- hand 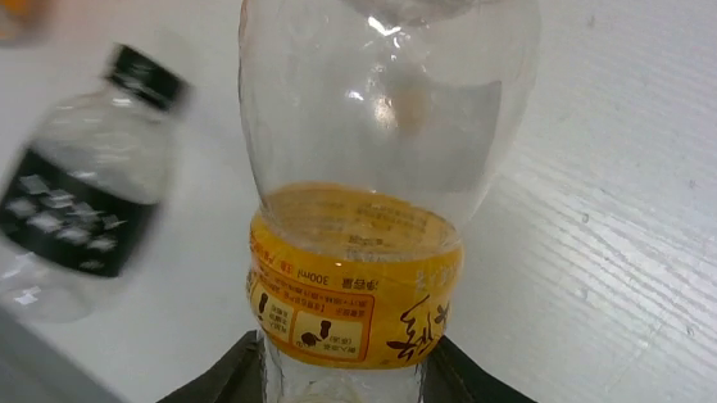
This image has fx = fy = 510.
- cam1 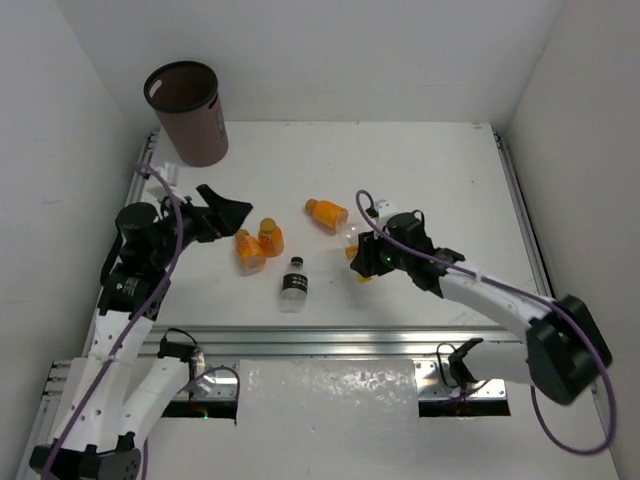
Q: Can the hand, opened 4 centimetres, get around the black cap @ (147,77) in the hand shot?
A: yes
